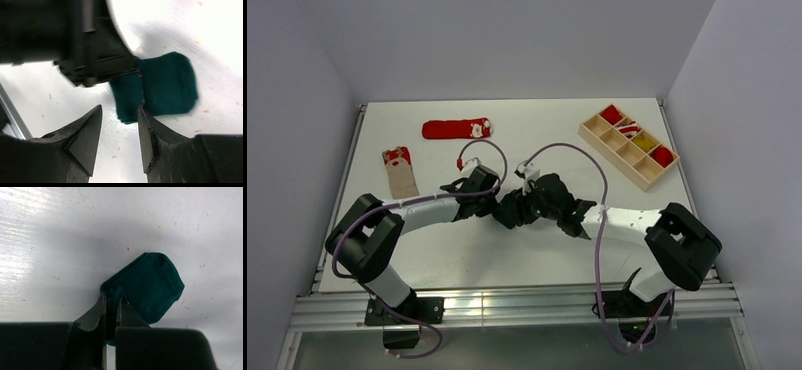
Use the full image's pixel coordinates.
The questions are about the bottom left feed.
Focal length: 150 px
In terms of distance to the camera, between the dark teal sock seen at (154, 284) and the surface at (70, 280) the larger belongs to the dark teal sock seen at (154, 284).
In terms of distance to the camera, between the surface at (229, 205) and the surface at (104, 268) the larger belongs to the surface at (229, 205).
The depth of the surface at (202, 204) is 17.4 cm.
